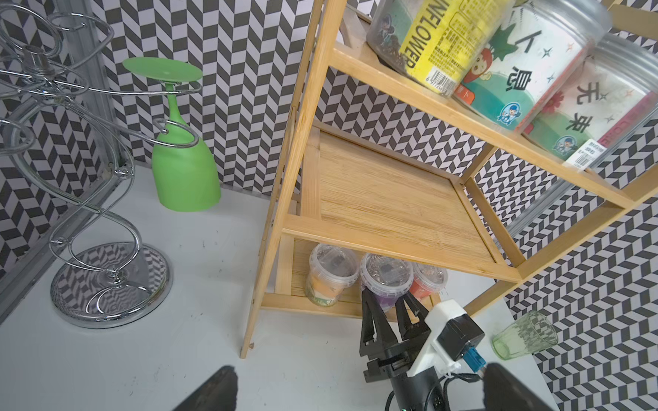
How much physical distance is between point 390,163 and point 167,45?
46.8 centimetres

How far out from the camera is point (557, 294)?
0.662m

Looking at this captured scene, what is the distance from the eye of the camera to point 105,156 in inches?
24.07

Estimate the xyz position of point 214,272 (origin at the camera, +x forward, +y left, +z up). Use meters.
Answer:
(0.518, 0.230, -0.132)

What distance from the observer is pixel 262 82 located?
559 millimetres

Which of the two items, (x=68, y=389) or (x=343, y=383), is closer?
(x=68, y=389)

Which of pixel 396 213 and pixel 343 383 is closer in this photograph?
pixel 396 213

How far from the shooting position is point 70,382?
1.146 ft

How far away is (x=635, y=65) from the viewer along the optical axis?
178 millimetres

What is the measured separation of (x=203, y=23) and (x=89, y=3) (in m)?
0.171

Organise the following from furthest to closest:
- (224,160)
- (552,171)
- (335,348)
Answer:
1. (224,160)
2. (335,348)
3. (552,171)

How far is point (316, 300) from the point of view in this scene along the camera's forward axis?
341mm

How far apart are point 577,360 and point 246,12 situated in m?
1.064

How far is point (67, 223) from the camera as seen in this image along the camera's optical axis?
506mm

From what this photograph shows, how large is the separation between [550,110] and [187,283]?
0.583 metres

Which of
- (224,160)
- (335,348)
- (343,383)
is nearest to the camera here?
(343,383)

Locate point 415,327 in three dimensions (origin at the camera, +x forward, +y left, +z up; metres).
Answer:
(0.303, -0.111, -0.148)

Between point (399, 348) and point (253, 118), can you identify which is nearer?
point (399, 348)

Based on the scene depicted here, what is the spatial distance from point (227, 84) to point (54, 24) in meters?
0.240

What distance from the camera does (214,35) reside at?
19.87 inches

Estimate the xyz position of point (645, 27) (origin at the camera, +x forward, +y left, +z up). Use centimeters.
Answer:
(26.9, -35.1, 18.8)

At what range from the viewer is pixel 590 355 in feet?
1.839

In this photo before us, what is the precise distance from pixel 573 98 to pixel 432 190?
0.700ft
